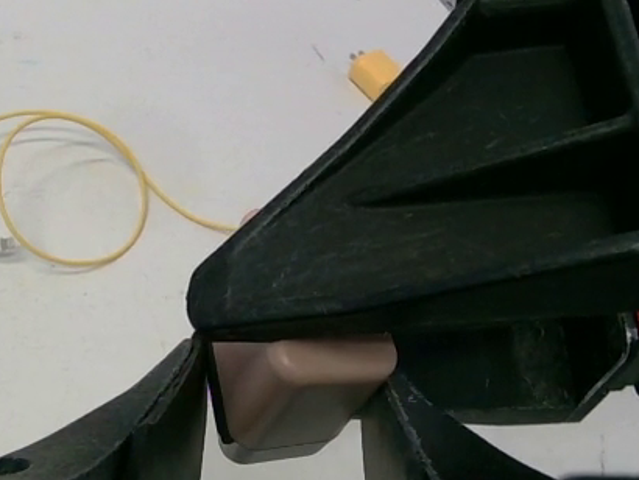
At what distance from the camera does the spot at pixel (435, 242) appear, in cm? 10.4 centimetres
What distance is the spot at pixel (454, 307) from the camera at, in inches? 3.8 inches
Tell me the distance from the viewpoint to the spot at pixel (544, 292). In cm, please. 9.2 centimetres
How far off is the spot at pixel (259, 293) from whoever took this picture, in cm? 10.4 centimetres
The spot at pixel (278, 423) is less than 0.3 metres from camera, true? Yes
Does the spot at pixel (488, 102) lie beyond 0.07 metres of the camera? Yes
